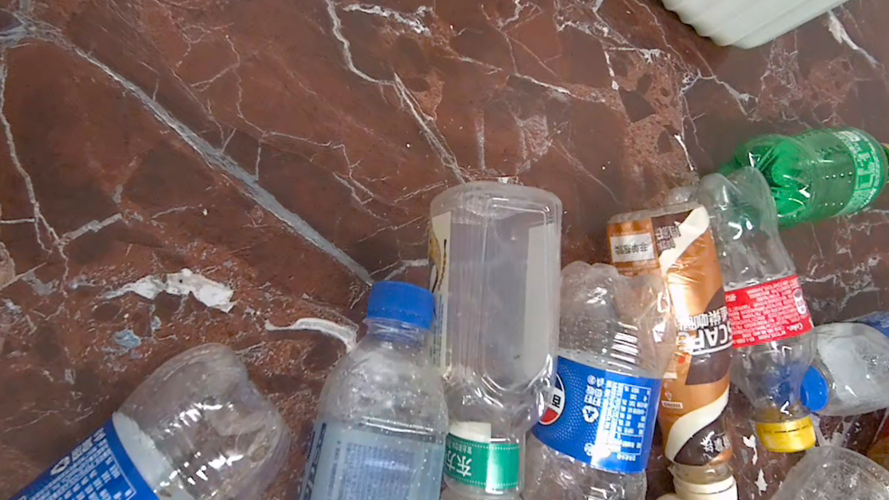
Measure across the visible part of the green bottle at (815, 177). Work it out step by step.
Actual size: about 5.7 cm
Edge pixels: (807, 131), (823, 218)
Apparent size = sqrt((823 - 807)^2 + (218 - 131)^2) = 88 px
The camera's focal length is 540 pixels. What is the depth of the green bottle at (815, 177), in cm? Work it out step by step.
Depth = focal length * actual size / apparent size = 540 * 5.7 / 88 = 35.0 cm
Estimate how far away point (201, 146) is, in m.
0.277
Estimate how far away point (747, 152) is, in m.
0.365
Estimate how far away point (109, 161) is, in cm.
26.0
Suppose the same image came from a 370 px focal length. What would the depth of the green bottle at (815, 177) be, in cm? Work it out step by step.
Depth = focal length * actual size / apparent size = 370 * 5.7 / 88 = 24.0 cm
